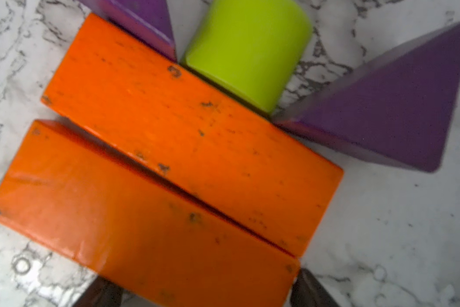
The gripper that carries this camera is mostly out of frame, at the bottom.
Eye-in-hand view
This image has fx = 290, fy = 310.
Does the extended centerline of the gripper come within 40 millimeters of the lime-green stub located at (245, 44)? No
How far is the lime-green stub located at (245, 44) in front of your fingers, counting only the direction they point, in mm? Roughly 24 millimeters
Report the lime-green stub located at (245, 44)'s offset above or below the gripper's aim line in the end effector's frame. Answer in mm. Up by 69 millimeters
